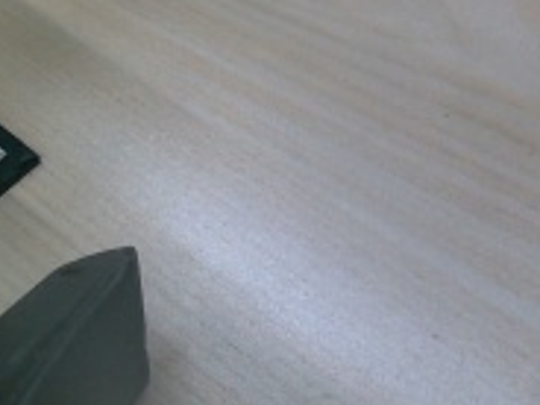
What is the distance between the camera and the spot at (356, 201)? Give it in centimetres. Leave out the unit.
11.5
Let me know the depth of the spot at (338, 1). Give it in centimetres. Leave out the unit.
14.2
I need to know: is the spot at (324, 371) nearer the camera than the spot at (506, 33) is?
Yes
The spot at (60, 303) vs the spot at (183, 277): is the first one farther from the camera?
No
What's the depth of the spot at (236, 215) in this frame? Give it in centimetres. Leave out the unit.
11.7
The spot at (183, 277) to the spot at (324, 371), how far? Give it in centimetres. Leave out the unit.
2.9
